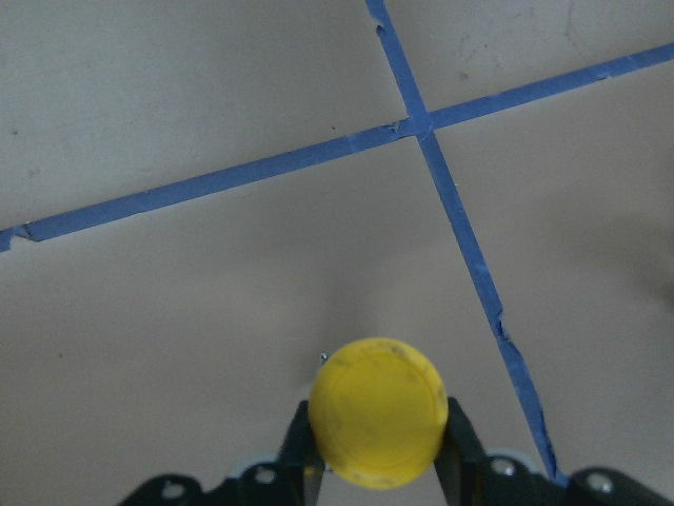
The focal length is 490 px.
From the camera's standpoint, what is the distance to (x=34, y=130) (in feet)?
0.752

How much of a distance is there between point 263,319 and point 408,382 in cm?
10.5

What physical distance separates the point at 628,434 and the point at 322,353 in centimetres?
15.6

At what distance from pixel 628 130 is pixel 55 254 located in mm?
301

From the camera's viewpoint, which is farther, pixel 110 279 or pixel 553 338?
pixel 553 338

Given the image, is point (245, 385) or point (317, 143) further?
point (317, 143)

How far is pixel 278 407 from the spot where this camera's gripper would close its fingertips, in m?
0.073

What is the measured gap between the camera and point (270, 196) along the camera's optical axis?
9.35 inches

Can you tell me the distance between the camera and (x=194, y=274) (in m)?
0.226

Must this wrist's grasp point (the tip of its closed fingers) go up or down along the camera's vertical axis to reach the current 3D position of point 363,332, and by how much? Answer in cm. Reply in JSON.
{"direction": "up", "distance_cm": 2.1}

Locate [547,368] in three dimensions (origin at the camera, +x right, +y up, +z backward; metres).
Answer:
(0.100, -0.058, -0.239)

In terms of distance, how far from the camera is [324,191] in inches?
9.51

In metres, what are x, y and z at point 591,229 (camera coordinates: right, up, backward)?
(0.130, 0.011, -0.256)

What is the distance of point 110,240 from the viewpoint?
0.735 ft

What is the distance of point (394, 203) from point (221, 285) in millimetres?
93

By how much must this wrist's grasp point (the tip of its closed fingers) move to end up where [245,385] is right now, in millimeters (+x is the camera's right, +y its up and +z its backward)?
(-55, -1, -60)

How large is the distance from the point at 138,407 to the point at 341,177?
14.1 cm

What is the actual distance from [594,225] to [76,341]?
259 mm

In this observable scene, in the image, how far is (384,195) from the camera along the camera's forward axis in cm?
24.5

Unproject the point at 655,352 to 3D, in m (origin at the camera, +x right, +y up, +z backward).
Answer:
(0.159, -0.052, -0.247)

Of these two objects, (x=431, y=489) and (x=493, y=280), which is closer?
(x=431, y=489)

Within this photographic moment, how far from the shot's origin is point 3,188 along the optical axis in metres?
0.222

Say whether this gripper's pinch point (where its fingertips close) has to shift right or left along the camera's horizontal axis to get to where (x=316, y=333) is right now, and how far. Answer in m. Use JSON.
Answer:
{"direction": "left", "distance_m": 0.023}

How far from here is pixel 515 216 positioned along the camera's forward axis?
0.826ft

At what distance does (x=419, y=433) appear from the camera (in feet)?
0.439
